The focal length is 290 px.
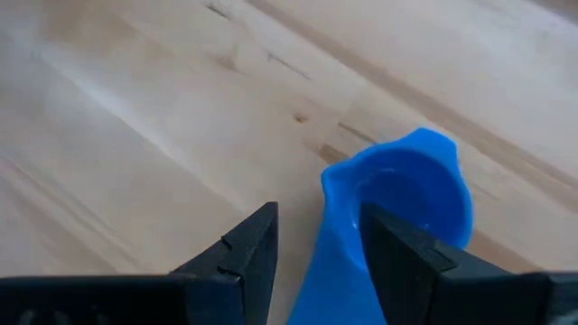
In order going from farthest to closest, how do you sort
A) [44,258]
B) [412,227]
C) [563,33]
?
[44,258] → [563,33] → [412,227]

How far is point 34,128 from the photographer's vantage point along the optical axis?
16.0 cm

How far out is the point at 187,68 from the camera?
15.3 cm

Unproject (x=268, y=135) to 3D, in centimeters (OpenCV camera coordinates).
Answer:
(-1.3, -1.4, 14.4)

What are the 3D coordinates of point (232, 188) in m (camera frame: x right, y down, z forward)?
(-0.030, 0.012, 0.144)

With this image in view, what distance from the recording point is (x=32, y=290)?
0.114ft

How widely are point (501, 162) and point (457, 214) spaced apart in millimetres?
35

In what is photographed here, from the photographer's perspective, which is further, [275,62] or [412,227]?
[275,62]

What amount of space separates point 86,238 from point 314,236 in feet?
0.390

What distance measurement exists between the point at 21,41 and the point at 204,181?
0.138 metres

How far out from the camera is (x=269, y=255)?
8.5 centimetres

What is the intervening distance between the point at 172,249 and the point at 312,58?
0.118 metres

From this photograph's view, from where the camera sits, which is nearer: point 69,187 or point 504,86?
point 504,86

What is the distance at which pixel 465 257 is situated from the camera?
2.55 inches

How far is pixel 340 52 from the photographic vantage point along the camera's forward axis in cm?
14.4

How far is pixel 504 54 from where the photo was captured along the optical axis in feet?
0.440

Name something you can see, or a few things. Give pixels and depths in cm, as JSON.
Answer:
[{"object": "blue measuring cup", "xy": [411, 194], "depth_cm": 12.9}]

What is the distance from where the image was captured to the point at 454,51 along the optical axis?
0.137 m
